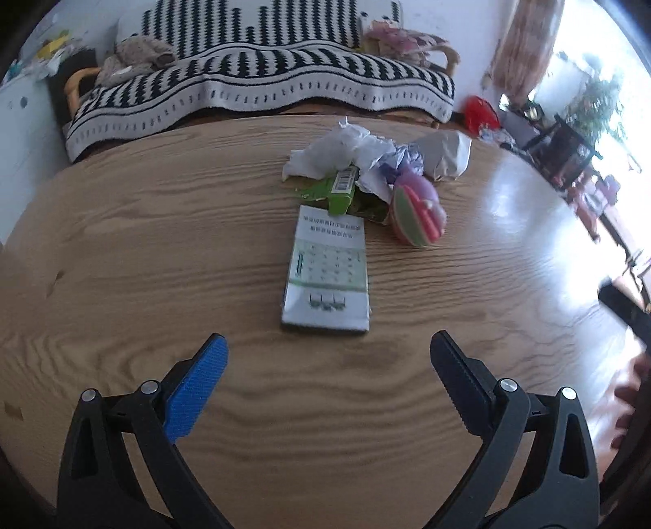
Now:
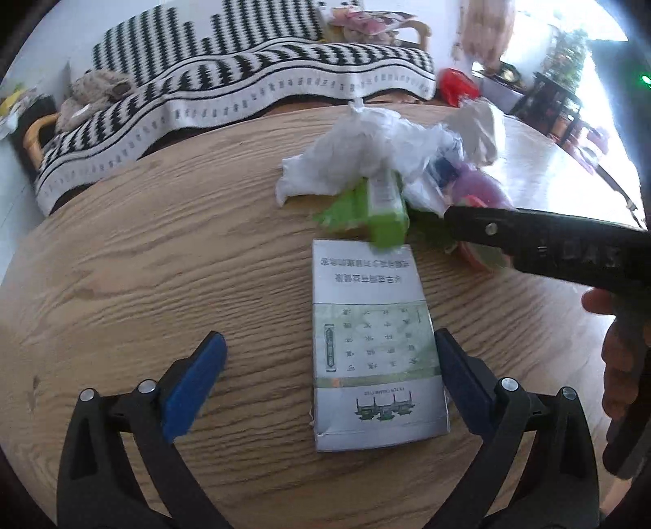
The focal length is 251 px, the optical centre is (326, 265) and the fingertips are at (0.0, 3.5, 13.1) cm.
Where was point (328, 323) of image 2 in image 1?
[301, 250]
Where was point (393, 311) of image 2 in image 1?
[342, 252]
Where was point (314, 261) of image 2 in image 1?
[299, 216]
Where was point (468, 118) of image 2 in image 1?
[437, 141]
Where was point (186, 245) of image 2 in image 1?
[212, 194]
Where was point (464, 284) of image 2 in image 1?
[393, 249]
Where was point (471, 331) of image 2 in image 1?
[389, 277]
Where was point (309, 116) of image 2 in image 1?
[322, 122]
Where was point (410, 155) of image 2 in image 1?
[368, 158]
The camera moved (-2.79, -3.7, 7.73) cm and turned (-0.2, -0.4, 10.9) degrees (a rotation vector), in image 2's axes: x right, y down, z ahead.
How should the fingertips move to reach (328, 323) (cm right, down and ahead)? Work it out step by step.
In image 1: (301, 250)
Lens distortion: small
Corrected for the turn = (301, 250) rotated by (0.2, 0.4, -10.9) degrees = (300, 254)
Disparity in y = 254 - 323 = -69 px
Pixels from centre = 254 - 265 = -11 px
Depth = (focal length * move down - pixels from centre * move ahead) / disparity = (251 * (-3.7) - (-11) * 7.73) / (-69) = (-928.7 - (-85.03)) / (-69) = -843.67 / (-69) = 12.2 cm
Right of the camera = (x - centre x) * depth / focal length = (328 - 326) * 12.2 / 251 = 0.1 cm
Down from the camera = (y - centre y) * depth / focal length = (323 - 265) * 12.2 / 251 = 2.8 cm
Offset = (right, down, depth) - fingertips = (0.1, 2.8, 12.2) - (0.0, 3.5, 13.1) = (0.1, -0.7, -0.9) cm
Would the fingertips close on that exact spot? yes
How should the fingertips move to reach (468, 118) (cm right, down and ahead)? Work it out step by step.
In image 1: (437, 141)
Lens distortion: too large to triangulate
Depth by eye ≈ 17.4 cm
Right of the camera ≈ 13.0 cm
Down from the camera ≈ -13.5 cm
Offset = (right, down, depth) - fingertips = (13.0, -13.5, 17.4) - (0.0, 3.5, 13.1) = (13.0, -17.0, 4.3) cm
Would the fingertips close on that exact spot? no
